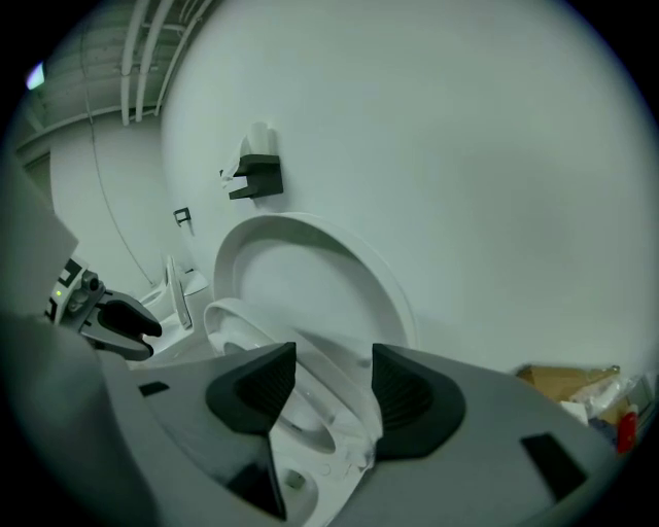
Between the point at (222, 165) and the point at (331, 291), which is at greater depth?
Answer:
point at (222, 165)
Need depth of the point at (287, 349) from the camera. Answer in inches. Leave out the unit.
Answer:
3.3
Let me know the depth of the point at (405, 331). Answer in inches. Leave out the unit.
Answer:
4.5
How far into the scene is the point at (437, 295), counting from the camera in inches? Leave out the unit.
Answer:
11.4
